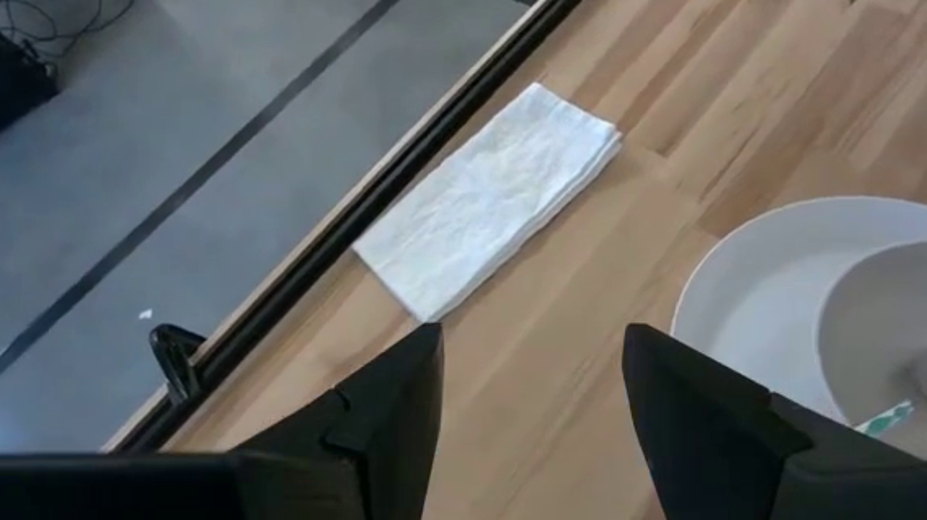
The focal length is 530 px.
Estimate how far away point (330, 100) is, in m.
1.829
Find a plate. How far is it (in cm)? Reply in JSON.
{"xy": [762, 277], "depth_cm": 39.6}
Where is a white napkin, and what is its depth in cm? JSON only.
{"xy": [444, 238], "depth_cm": 46.0}
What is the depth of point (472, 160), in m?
0.492
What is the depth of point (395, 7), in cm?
198.1
